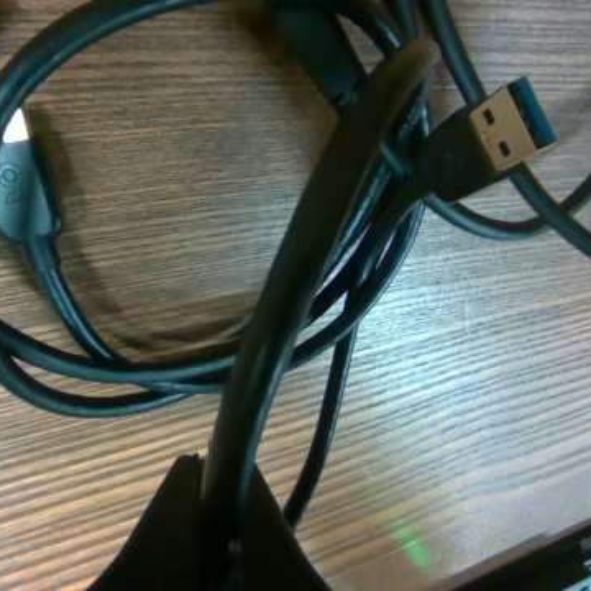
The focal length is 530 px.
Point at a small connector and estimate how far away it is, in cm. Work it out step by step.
Pixel: (498, 132)
Endpoints: (464, 108), (500, 179)
Span in the image = √((500 - 464)² + (179 - 108)²) = 80 px
Physical span ≈ 1.4 cm
Depth = focal length × physical span / span in the image = 530 × 1.4 / 80 = 9.3 cm
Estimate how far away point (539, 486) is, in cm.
31.6
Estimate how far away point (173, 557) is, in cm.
6.0
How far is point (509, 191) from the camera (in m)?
0.183
